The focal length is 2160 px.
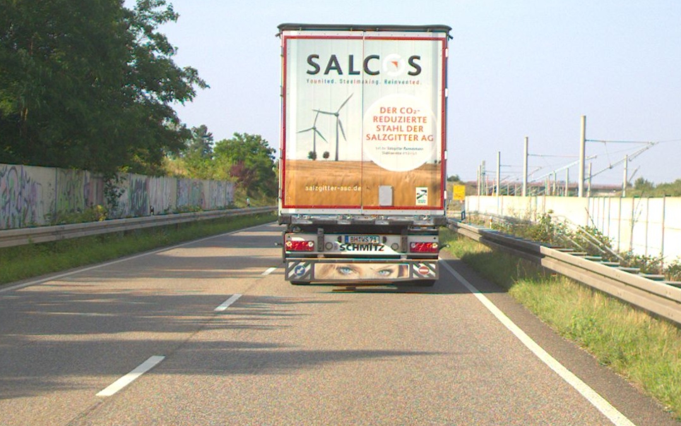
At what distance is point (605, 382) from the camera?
58.1 ft

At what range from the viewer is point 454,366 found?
1922 cm

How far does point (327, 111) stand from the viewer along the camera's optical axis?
31.9 meters

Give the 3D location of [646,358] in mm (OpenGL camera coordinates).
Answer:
(2647, -1252, -18660)

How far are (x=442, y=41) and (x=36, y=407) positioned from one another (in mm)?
17572

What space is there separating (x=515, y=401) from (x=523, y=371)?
8.91ft

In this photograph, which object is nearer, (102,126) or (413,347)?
(413,347)

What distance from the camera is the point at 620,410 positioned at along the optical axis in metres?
15.3

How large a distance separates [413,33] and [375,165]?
199 centimetres

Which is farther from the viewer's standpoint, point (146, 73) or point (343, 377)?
point (146, 73)

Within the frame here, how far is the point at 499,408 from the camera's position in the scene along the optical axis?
1540 cm

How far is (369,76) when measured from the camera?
105 feet

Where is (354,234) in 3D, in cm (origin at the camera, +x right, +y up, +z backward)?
(25, -38, -3833)

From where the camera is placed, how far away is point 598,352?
2095 cm

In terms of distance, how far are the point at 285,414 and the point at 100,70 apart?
5234 centimetres

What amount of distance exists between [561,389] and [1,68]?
43.1 meters

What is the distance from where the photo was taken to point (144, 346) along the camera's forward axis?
2138 centimetres

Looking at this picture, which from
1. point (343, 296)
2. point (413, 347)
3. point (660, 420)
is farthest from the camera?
point (343, 296)

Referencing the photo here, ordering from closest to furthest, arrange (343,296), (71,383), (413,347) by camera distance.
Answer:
(71,383) → (413,347) → (343,296)

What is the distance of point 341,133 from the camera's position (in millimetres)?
31899

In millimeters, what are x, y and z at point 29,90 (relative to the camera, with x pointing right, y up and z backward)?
(-8549, 3344, -59764)

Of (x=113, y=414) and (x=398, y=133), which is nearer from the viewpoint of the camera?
(x=113, y=414)

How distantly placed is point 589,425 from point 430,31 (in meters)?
18.1
